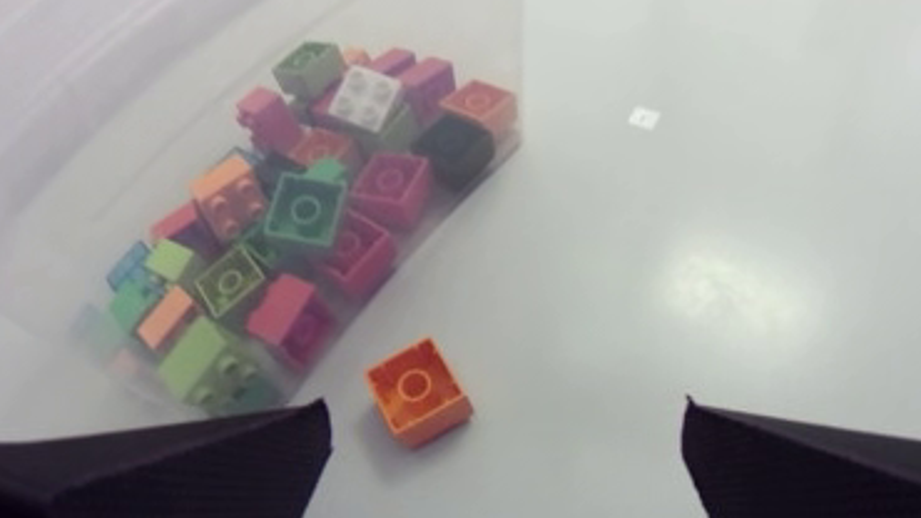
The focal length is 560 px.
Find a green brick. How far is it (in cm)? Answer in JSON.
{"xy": [309, 68], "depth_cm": 16.4}
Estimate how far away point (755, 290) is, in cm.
23.9
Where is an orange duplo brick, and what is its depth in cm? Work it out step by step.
Pixel: (419, 397)
Opposite edges: (396, 353), (440, 435)
Size in pixels = √((440 − 396)² + (435 − 353)²) = 93 px
True size ≈ 3.7 cm
Distance = focal length × true size ÷ size in pixels = 560 × 3.7 ÷ 93 = 22.3 cm
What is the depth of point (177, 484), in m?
0.06
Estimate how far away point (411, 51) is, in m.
0.20
